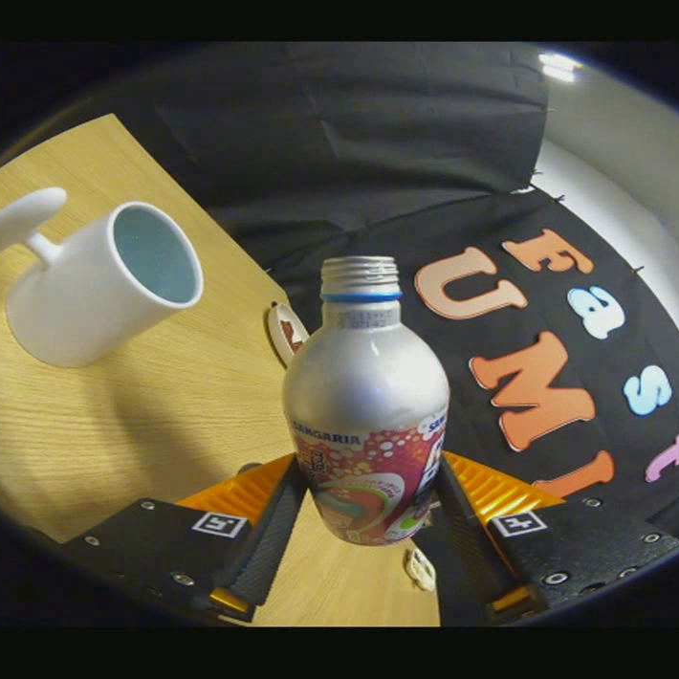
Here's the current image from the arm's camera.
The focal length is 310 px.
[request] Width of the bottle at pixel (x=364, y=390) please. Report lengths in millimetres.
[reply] About 59 millimetres across.
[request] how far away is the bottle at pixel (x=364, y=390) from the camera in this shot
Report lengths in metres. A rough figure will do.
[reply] The bottle at pixel (x=364, y=390) sits about 0.10 metres away.
